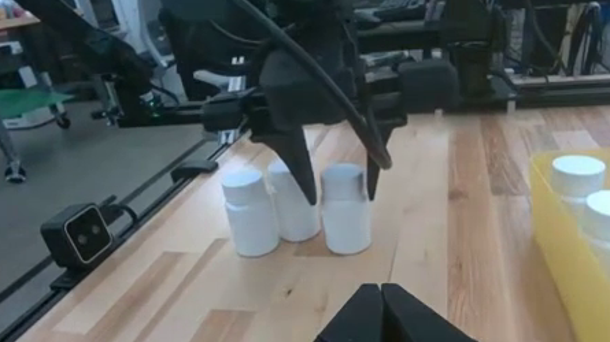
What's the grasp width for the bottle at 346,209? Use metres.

0.041 metres

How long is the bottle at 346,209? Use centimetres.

7.7 centimetres

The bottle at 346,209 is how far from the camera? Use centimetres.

36.4 centimetres

